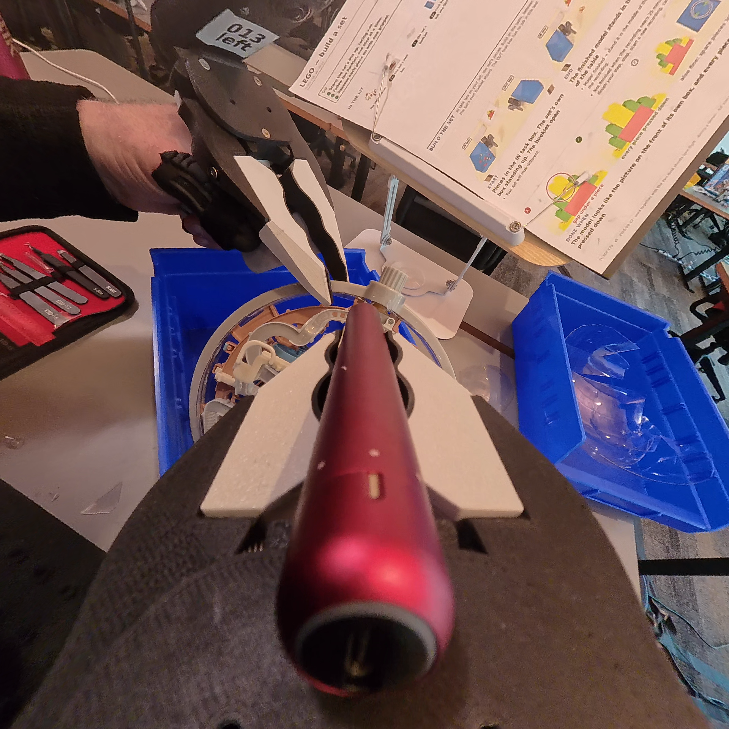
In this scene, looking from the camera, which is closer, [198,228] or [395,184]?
[198,228]

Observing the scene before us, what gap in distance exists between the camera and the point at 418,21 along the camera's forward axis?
0.350m

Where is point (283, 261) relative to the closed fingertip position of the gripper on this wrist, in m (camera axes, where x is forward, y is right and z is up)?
(0.050, -0.054, 0.054)

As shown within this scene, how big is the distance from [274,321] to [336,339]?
12.4 centimetres

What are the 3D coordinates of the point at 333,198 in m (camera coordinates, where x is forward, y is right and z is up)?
(0.587, -0.059, 0.320)

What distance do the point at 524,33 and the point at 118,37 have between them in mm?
2893

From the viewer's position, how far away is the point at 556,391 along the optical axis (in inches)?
13.81

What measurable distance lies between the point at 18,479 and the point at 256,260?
0.255m

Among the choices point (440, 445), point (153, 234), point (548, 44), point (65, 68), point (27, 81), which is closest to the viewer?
point (440, 445)

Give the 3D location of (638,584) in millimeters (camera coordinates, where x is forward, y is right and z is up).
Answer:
(332, 297, -239)

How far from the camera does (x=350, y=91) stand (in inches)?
14.34

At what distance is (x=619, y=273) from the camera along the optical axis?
10.204 feet

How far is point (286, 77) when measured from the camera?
173.3 centimetres

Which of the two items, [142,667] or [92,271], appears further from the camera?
[92,271]

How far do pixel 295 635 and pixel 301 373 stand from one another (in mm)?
72

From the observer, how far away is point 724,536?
1647 mm

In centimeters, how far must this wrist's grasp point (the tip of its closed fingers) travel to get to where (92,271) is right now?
37.5

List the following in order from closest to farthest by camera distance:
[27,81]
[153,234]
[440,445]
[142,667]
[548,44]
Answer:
[142,667] → [440,445] → [27,81] → [548,44] → [153,234]

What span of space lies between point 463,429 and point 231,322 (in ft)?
0.651

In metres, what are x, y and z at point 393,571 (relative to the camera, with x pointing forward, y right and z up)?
(0.039, 0.004, -0.027)

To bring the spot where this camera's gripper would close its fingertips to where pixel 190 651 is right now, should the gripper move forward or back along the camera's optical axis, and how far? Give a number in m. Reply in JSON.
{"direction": "back", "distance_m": 0.111}

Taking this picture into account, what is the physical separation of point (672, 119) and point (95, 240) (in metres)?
0.655

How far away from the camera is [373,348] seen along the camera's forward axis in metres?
0.106

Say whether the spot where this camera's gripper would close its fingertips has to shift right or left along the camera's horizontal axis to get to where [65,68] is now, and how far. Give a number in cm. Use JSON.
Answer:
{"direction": "left", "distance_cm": 56.0}

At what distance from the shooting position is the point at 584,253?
32.7 cm

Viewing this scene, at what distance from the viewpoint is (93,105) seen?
0.638 feet

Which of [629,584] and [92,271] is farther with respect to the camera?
[92,271]
